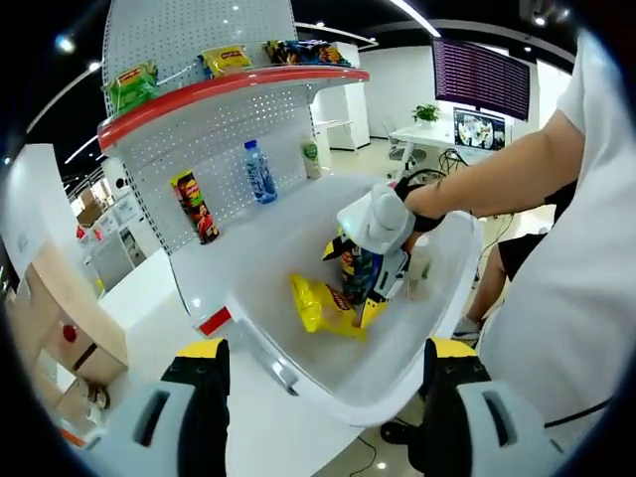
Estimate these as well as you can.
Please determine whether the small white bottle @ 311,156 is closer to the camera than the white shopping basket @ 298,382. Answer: no
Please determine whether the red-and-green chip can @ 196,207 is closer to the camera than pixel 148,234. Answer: yes
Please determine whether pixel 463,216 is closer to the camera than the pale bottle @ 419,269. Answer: yes
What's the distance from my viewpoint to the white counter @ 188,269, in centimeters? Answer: about 44.9 cm
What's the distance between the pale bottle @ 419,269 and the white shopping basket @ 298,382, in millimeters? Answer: about 332 mm
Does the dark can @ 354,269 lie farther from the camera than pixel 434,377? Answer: yes
